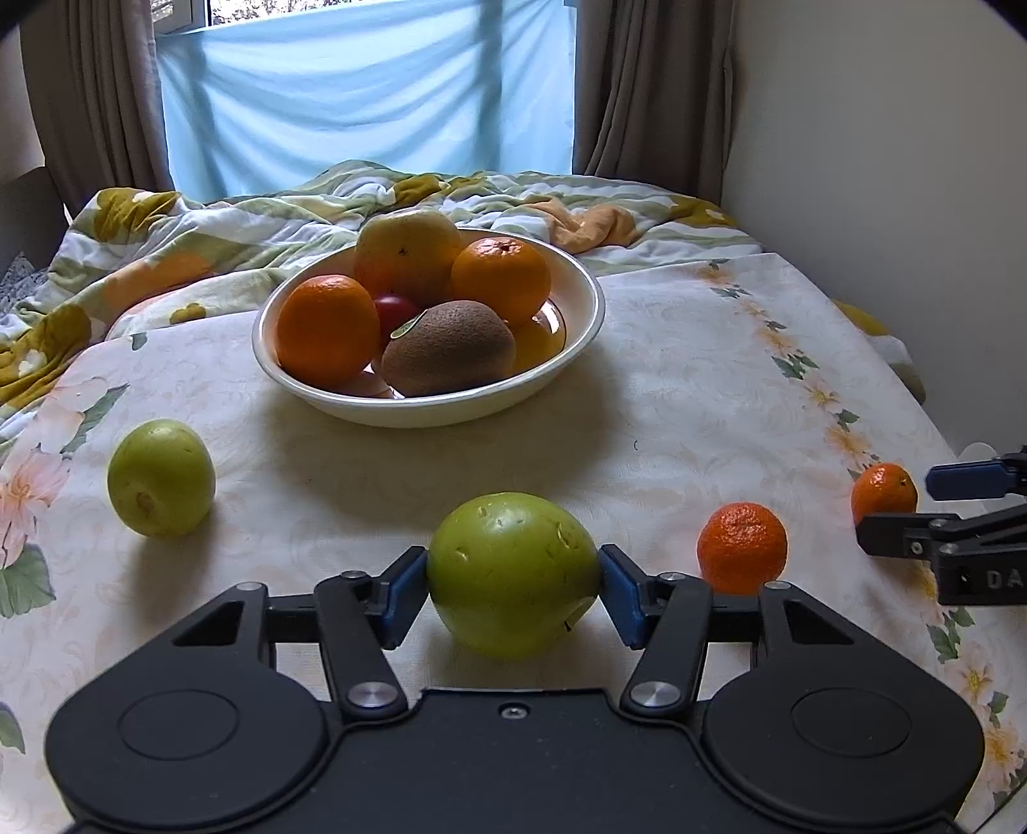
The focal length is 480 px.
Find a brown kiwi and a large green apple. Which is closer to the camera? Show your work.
Brown kiwi: at (450, 346), depth ≈ 20.5 cm
Large green apple: at (512, 571), depth ≈ 12.0 cm
Depths: 12.0 < 20.5
Closer: large green apple
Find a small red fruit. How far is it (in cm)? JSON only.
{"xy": [395, 311], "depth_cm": 24.5}
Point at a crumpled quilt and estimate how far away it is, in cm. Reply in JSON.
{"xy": [193, 231], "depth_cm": 66.1}
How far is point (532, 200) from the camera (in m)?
0.871
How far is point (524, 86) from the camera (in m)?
1.128
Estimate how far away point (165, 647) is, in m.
0.061
